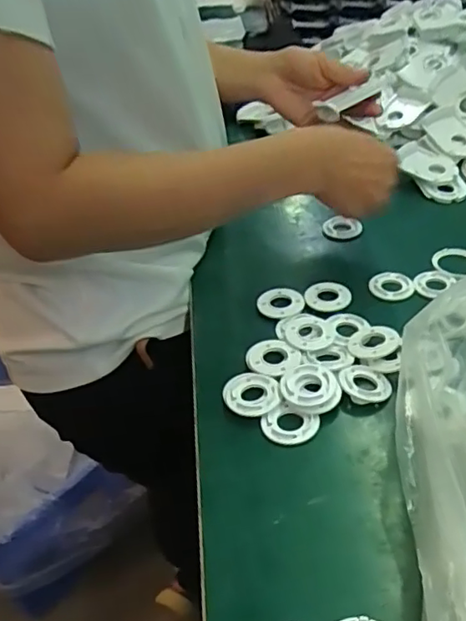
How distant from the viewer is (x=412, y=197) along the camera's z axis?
73.4 cm

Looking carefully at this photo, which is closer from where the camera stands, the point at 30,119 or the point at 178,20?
the point at 30,119

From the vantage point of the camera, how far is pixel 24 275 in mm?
558

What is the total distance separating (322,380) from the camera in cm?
44.6

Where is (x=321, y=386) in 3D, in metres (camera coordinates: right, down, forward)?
(0.071, 0.063, 0.446)

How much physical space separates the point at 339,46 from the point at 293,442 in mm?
809

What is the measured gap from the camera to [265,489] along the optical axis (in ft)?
1.29

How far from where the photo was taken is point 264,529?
0.36 m

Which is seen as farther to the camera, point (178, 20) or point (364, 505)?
point (178, 20)

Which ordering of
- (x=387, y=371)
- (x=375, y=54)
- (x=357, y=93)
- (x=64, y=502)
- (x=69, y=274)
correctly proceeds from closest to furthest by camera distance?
(x=387, y=371)
(x=69, y=274)
(x=357, y=93)
(x=375, y=54)
(x=64, y=502)

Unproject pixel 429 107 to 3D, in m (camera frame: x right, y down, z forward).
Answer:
(0.277, -0.278, 0.805)

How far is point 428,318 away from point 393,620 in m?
0.22

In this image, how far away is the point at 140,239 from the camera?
0.48 m

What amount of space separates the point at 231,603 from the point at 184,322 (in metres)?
0.31

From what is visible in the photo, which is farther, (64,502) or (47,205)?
(64,502)

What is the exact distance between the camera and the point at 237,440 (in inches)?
16.84

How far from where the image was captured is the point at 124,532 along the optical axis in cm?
112.3

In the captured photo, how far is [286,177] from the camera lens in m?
0.49

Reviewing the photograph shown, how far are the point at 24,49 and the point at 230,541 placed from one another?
0.33 metres

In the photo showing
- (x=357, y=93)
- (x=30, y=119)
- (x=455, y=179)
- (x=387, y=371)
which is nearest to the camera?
(x=30, y=119)

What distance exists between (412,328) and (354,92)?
31.5 cm

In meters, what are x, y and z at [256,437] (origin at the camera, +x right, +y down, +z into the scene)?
(0.019, 0.099, 0.427)

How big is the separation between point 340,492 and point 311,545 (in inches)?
1.83
